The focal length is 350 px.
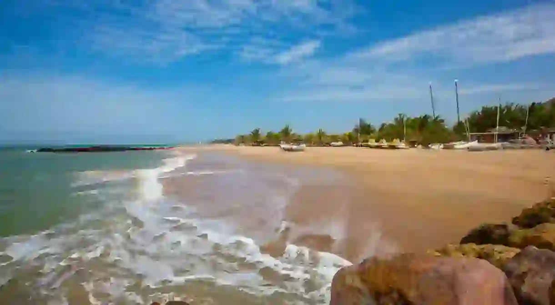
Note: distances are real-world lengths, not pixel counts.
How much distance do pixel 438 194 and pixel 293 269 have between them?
18.6 feet

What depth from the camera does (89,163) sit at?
35.5m

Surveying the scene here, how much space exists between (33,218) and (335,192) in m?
8.26

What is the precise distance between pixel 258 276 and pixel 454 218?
165 inches

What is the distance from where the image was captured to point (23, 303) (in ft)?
14.0

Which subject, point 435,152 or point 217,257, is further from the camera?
point 435,152

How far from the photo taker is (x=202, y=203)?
10.6m

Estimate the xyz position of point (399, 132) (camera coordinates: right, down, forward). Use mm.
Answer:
(22691, -3732, 65938)

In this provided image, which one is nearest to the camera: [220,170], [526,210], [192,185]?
[526,210]

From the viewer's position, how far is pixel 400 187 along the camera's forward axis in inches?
411

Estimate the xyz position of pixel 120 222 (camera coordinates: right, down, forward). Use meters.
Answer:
(-3.78, 1.68, 8.54)

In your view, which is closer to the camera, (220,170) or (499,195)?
(499,195)

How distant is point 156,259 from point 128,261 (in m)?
0.46

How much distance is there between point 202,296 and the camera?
4258 mm

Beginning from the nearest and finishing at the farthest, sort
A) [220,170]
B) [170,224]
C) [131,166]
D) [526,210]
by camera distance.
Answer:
[526,210] → [170,224] → [220,170] → [131,166]

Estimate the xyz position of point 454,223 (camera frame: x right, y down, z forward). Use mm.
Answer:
(3223, 1303, 6449)

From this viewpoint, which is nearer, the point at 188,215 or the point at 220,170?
the point at 188,215

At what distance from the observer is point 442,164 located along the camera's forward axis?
18297 mm

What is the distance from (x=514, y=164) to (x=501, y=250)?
51.6 ft

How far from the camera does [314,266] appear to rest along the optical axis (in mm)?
5082

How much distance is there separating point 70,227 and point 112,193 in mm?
5575

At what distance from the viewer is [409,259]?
8.09 ft

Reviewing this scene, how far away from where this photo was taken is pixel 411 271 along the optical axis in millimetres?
2375
